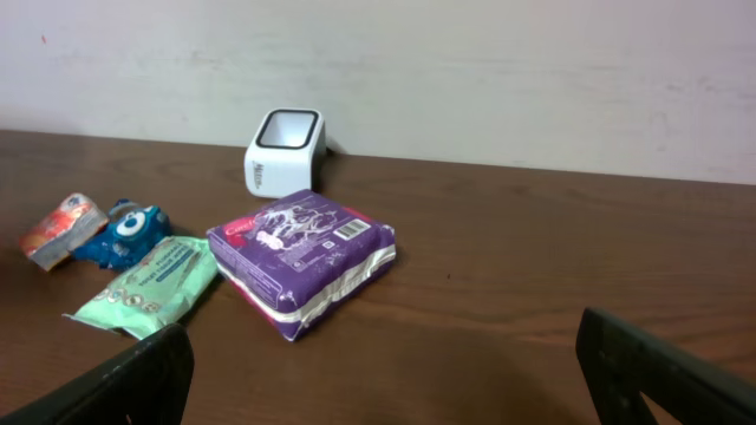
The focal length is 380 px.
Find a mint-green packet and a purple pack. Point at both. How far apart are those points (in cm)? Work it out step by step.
Mint-green packet: at (149, 283), depth ≈ 31.9 cm
Purple pack: at (302, 256), depth ≈ 30.5 cm
Offset across the image ≈ 13.4 cm
Depth offset = 31.9 - 30.5 = 1.4 cm
Distance = √(offset across the image² + depth offset²) = √(13.4² + 1.4²) = 13.5 cm
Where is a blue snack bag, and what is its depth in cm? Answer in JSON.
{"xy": [124, 231], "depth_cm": 34.6}
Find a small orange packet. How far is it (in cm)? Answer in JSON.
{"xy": [62, 228], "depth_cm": 37.3}
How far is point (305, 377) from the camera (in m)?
0.28
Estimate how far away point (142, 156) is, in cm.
62.1
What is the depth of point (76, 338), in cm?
30.5
